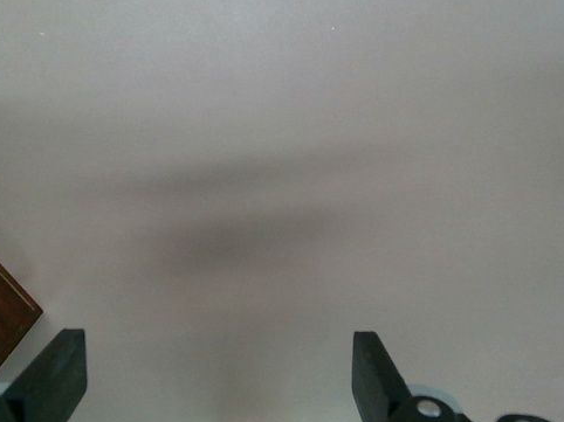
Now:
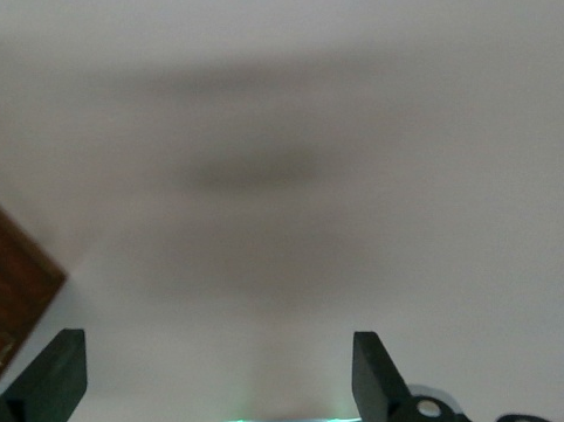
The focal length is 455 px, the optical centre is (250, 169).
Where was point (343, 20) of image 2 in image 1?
[272, 79]
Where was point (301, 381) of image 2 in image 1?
[262, 408]
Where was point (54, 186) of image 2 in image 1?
[35, 225]
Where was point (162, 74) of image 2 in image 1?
[130, 125]
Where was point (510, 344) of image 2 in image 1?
[446, 357]
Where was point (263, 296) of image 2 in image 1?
[222, 321]
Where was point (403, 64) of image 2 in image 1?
[322, 112]
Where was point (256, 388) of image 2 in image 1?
[221, 419]
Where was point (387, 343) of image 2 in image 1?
[337, 362]
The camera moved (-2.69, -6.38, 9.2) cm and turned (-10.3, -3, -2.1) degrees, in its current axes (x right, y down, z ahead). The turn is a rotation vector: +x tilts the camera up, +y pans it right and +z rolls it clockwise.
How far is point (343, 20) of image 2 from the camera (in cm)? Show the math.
Same point in image 1: (272, 79)
Lens distortion: small
Corrected for the turn = (272, 79) rotated by (10.3, 3, 2.1) degrees = (303, -9)
Disparity in x = 303 - 343 = -40 px
Pixels from centre = 303 - 250 = 53 px
Depth = (focal length × move right - pixels from centre × move ahead) / disparity = (455 × (-2.69) - 53 × 9.2) / (-40) = (-1223.95 - 487.6) / (-40) = -1711.55 / (-40) = 42.8 cm
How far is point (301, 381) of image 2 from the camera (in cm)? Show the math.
Same point in image 1: (262, 408)
Lens distortion: small
Corrected for the turn = (262, 408) rotated by (10.3, 3, 2.1) degrees = (277, 313)
Disparity in y = 313 - 381 = -68 px
Pixels from centre = 313 - 169 = 144 px
Depth = (focal length × move down - pixels from centre × move ahead) / disparity = (455 × (-6.38) - 144 × 9.2) / (-68) = (-2902.9 - 1324.8) / (-68) = -4227.7 / (-68) = 62.2 cm
